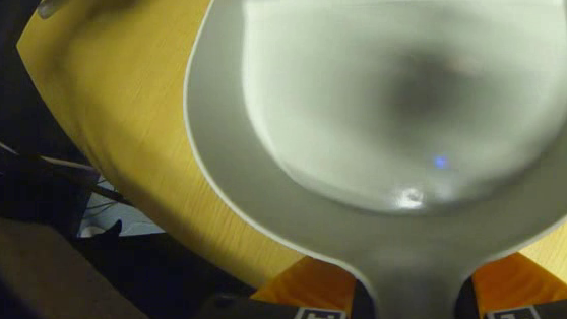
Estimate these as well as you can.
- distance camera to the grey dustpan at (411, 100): 14.5 centimeters
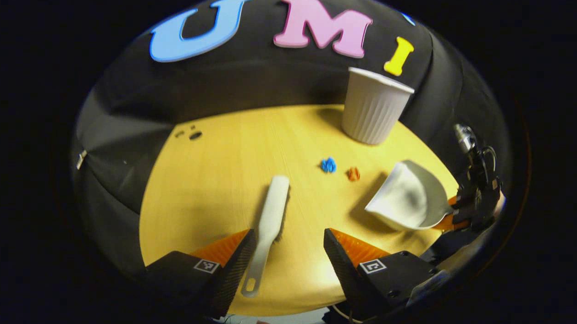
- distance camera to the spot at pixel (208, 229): 24.2 centimeters
